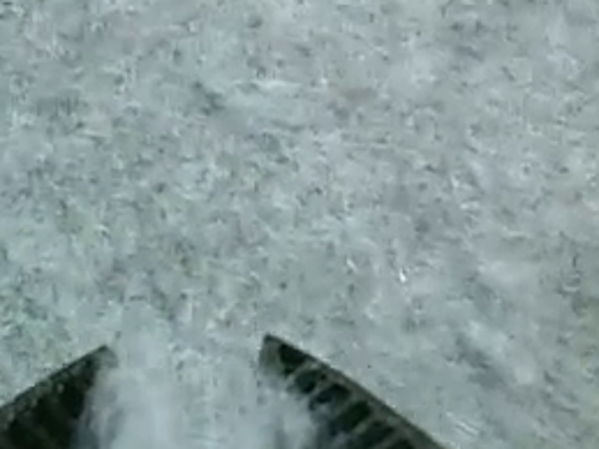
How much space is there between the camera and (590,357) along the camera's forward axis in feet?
0.583

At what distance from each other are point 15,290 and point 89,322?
0.049 feet

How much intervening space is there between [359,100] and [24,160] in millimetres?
64

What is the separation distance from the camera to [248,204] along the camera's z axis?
0.618 ft

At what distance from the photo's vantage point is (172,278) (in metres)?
0.183

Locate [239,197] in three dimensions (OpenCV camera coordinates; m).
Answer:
(-0.011, -0.005, 0.189)

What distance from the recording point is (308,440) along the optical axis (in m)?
0.120

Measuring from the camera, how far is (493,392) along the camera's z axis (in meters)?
0.175

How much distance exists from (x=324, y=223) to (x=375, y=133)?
0.020 meters

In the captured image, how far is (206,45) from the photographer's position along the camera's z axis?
201 millimetres

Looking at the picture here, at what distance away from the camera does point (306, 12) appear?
20.4cm

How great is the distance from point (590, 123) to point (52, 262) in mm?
100

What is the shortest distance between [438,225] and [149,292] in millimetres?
52

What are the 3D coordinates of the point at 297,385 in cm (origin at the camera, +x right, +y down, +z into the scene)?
(0.0, 2.0, 13.1)

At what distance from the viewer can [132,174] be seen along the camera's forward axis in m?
0.190

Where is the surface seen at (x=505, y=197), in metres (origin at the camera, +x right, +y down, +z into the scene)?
(0.036, -0.005, 0.189)

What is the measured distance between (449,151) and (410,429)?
0.084 meters

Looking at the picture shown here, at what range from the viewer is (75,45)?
20.1 cm
